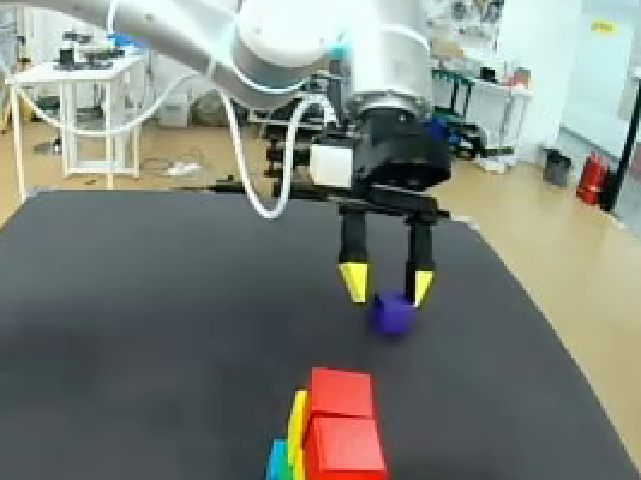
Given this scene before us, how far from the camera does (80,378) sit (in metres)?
0.361

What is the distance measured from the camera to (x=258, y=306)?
1.631ft

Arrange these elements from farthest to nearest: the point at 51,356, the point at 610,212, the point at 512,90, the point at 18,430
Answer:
the point at 512,90, the point at 610,212, the point at 51,356, the point at 18,430

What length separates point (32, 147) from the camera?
3226 mm

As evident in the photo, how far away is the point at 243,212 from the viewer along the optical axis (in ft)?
2.262

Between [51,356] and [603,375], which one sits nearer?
[51,356]

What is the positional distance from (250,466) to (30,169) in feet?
10.352

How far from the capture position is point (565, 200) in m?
4.039

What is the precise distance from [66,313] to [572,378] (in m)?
0.522

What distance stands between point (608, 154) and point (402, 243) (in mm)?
4464

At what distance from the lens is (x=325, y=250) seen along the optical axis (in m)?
0.626

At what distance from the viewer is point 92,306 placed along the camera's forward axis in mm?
449

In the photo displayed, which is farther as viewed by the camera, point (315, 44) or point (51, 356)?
point (315, 44)

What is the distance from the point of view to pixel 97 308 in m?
0.448

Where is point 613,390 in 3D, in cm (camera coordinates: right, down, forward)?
(123.3, 53.1, 177.7)

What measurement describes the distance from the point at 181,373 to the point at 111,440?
9.0 cm

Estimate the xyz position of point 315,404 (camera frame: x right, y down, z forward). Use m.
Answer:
(-0.001, 0.074, 0.223)

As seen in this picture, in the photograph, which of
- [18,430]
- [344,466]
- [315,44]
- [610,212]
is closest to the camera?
[344,466]

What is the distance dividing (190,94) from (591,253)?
323.0 cm

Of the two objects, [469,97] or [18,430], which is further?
[469,97]

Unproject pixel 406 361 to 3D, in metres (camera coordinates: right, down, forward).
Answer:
(0.082, 0.109, 0.460)

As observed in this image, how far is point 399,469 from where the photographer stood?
1.115ft

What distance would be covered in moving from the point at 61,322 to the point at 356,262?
0.281 m
